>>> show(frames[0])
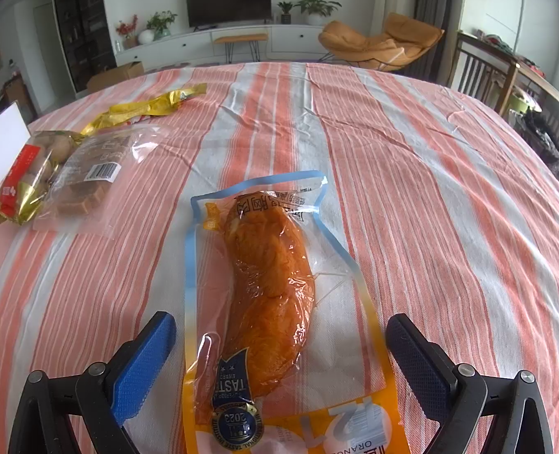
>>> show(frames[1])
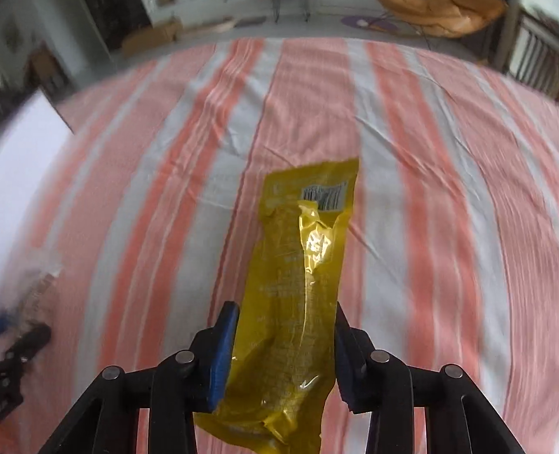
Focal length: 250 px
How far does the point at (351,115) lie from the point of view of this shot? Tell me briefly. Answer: It's about 232mm away.
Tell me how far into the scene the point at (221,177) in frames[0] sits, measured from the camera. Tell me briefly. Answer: The point at (221,177) in frames[0] sits about 176mm away.
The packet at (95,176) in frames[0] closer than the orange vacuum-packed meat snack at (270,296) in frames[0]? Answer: Nope
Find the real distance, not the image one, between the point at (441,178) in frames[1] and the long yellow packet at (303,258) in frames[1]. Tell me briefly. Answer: Best guess: 168mm.
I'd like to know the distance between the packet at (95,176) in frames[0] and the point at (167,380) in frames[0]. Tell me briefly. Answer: About 157mm, straight-line.
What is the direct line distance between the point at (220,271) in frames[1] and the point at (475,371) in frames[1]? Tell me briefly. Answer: Best guess: 198mm.
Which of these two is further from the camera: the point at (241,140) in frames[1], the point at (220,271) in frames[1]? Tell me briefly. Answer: The point at (241,140) in frames[1], by depth.
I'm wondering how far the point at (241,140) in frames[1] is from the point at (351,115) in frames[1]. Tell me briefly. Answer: About 112mm apart.
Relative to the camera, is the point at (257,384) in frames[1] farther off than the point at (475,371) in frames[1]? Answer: Nope
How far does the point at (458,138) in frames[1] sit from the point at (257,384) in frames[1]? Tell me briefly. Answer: Around 278mm.
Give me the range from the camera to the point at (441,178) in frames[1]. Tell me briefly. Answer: About 186mm from the camera.
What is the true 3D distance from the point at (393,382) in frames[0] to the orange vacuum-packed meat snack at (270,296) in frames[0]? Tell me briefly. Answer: My estimate is 70mm.
